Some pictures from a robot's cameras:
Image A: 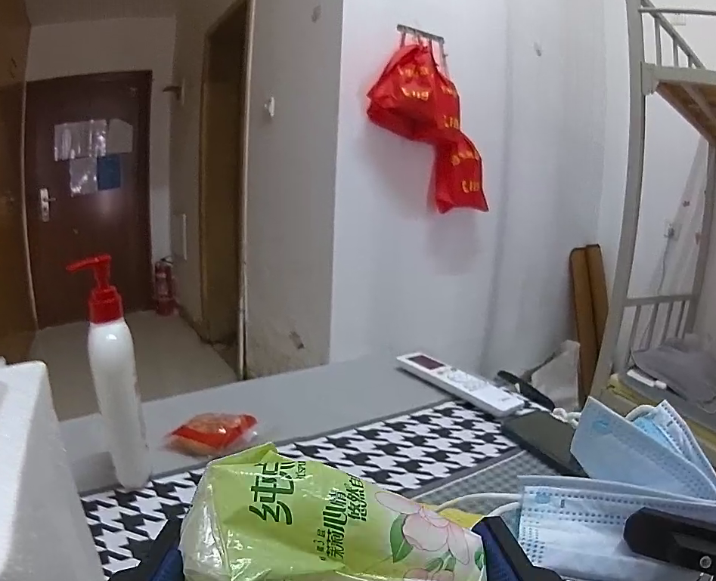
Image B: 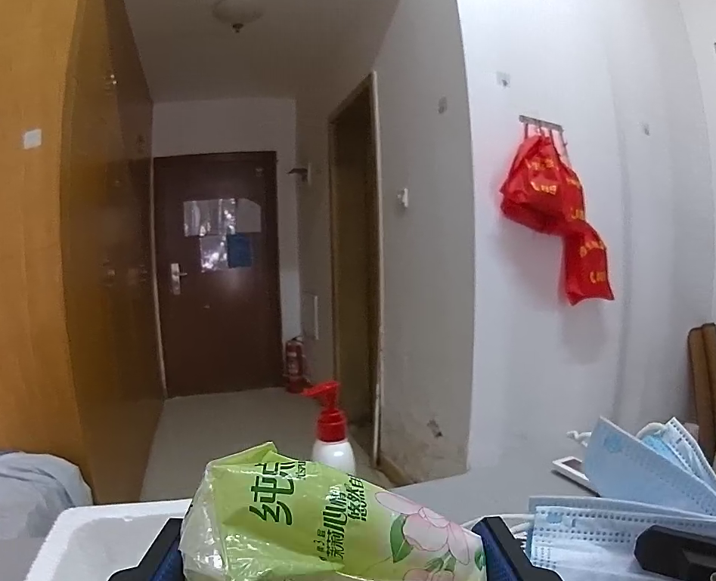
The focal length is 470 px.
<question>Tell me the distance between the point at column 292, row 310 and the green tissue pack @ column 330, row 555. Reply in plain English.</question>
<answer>Around 3.89 metres, point to point.</answer>
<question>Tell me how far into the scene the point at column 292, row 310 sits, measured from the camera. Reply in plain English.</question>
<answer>Estimated at 3.94 metres.</answer>
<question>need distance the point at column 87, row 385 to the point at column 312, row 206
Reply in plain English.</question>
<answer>It's about 2.34 metres.</answer>
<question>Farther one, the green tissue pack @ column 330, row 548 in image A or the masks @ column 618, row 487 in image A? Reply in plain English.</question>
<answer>The masks, by depth.</answer>
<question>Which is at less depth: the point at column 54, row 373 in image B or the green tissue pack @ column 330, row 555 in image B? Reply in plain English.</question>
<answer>That's the green tissue pack @ column 330, row 555 in image B.</answer>
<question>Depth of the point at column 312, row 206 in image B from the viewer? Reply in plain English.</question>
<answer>I'd say 3.42 metres.</answer>
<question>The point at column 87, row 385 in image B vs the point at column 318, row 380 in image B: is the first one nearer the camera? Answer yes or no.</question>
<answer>Yes.</answer>
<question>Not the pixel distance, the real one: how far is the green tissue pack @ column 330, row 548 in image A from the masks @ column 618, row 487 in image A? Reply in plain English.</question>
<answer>0.13 metres or so.</answer>
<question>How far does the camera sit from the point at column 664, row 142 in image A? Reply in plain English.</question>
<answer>That's 1.89 metres.</answer>
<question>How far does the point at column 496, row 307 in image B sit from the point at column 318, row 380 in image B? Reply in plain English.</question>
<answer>Just about 2.16 metres.</answer>
